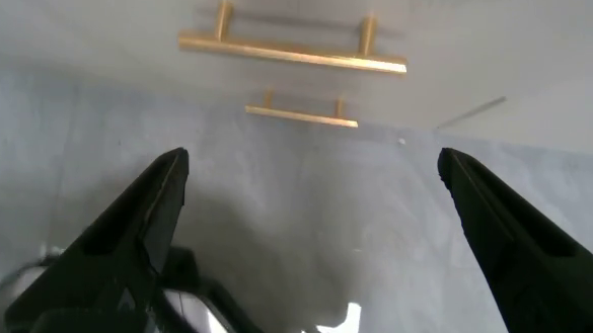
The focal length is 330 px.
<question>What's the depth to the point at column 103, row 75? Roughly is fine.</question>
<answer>Approximately 47 centimeters.</answer>
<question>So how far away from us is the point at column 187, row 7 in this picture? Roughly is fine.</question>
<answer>About 23 centimeters from the camera.</answer>
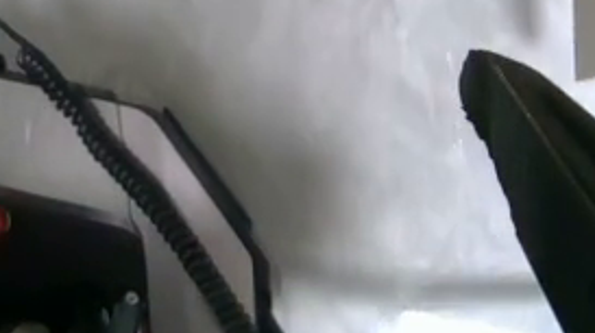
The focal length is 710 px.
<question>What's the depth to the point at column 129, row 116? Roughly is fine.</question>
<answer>Approximately 54 centimeters.</answer>
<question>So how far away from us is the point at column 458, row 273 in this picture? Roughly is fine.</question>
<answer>About 79 centimeters from the camera.</answer>
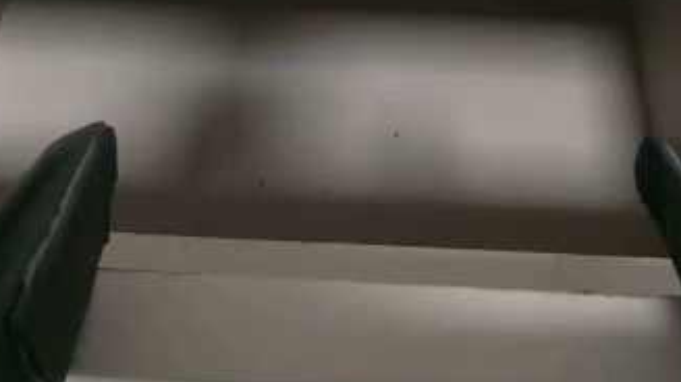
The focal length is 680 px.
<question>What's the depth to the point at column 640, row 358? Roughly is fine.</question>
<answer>Approximately 13 centimeters.</answer>
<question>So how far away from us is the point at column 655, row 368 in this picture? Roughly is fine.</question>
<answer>About 12 centimeters from the camera.</answer>
